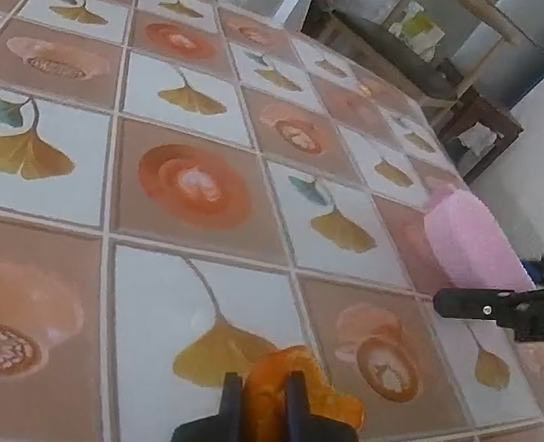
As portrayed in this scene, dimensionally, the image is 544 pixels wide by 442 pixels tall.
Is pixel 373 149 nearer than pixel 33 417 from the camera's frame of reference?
No

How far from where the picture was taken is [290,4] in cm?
101.1

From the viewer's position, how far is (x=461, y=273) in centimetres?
29.2

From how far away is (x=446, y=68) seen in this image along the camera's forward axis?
1.64m

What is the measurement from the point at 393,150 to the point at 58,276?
0.37 meters

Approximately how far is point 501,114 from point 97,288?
170.0 cm

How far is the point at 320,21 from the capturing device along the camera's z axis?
71.82 inches

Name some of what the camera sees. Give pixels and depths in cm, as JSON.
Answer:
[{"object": "desk", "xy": [25, 246], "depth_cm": 16.6}, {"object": "cloth", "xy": [471, 240], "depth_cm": 28.7}]

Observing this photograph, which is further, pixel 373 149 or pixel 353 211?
pixel 373 149

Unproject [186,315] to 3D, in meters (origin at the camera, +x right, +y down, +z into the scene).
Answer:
(-0.036, 0.039, 0.187)

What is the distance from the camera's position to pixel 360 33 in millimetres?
1272

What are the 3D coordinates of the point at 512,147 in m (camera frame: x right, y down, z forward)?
(1.098, -0.363, 1.882)

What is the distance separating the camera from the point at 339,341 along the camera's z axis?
0.22m

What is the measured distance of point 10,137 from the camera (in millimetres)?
203

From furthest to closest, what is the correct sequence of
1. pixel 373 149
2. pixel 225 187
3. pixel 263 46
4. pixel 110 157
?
pixel 263 46, pixel 373 149, pixel 225 187, pixel 110 157

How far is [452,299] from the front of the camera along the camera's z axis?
0.880 feet

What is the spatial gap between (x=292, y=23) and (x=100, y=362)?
1.90 meters

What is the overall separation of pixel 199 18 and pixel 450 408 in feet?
1.43
